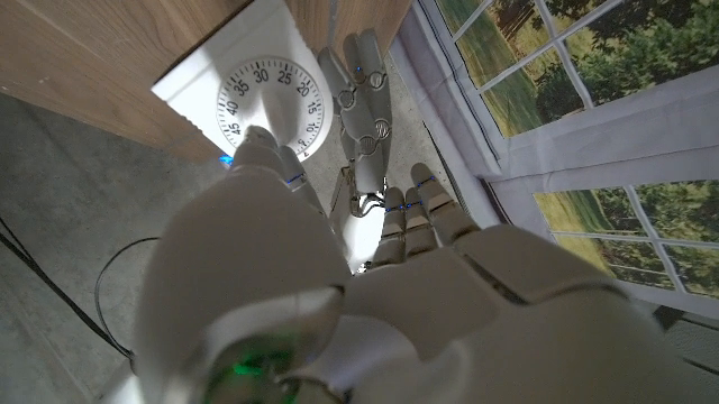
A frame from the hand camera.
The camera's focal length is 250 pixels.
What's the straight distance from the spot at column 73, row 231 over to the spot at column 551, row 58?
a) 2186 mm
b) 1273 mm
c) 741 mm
b
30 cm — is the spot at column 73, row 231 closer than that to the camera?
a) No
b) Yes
a
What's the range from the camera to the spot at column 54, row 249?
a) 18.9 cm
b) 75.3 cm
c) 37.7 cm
b
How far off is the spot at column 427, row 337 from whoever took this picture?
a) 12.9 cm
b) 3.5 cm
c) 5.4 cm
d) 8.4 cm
c
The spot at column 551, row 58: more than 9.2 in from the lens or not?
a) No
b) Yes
b
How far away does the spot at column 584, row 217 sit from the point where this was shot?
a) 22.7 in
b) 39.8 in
a
